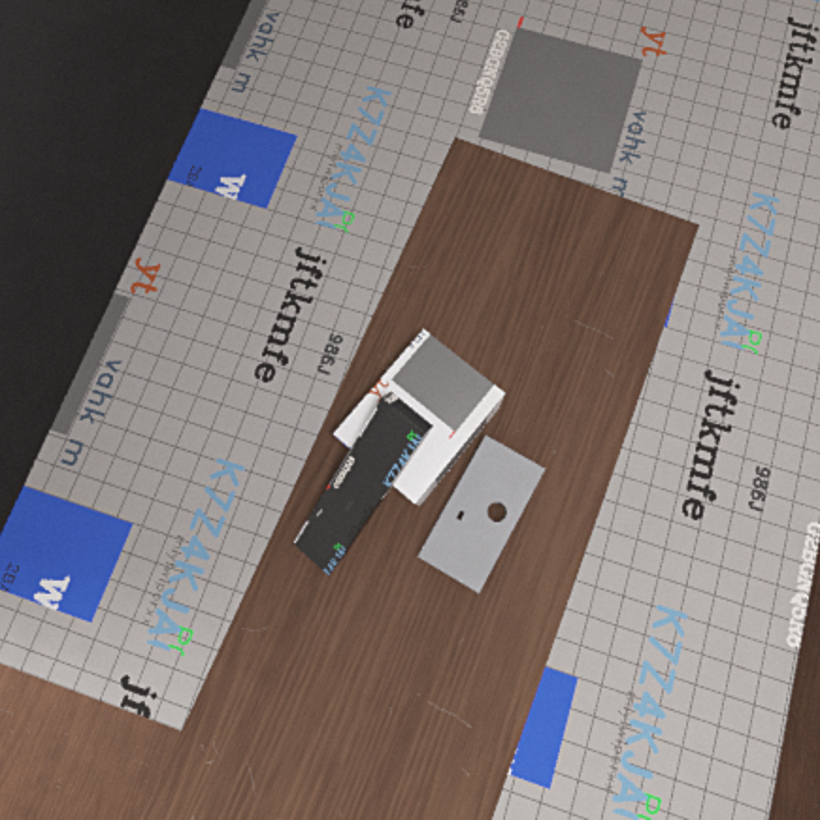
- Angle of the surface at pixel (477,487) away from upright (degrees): 90
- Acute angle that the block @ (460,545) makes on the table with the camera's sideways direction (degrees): 60
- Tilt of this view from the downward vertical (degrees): 11
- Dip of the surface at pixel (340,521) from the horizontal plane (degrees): 40
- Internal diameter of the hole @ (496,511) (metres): 0.016
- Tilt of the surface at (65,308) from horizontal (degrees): 90
